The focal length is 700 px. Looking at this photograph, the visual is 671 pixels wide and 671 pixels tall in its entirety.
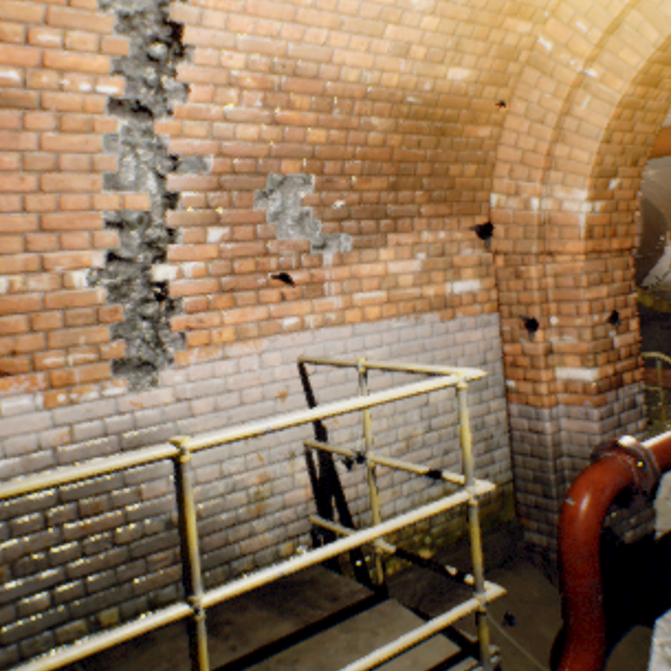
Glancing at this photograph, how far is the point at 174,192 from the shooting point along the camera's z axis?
11.8 ft

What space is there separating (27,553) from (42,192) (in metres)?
1.67

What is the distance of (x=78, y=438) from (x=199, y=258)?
1.09 m

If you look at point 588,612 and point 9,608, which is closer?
point 9,608

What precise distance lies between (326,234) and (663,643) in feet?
11.1

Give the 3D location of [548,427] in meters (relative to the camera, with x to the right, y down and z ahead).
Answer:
(1.52, 0.63, 5.12)

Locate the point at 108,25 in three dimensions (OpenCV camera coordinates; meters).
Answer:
(-1.02, -1.40, 3.04)

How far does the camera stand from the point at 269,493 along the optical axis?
4.17 metres

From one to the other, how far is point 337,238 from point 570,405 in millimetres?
2151

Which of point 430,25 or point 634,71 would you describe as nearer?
point 430,25

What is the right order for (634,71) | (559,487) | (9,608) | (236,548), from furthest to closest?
(559,487)
(634,71)
(236,548)
(9,608)

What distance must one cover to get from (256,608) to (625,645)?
2.48 metres

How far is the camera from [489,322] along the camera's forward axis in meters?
5.31

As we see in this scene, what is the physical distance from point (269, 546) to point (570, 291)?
2668mm

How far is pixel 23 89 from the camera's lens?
2.98m

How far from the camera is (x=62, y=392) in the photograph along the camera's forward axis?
11.2 feet

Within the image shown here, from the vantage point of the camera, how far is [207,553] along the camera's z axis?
3936 millimetres

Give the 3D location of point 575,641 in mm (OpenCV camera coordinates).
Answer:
(1228, 1544, 3795)

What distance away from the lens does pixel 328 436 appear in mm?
4416

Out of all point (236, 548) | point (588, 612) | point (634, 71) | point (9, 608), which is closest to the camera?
point (9, 608)

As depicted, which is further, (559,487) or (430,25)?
(559,487)

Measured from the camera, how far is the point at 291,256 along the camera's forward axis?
4139mm

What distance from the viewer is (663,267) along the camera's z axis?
1053 inches
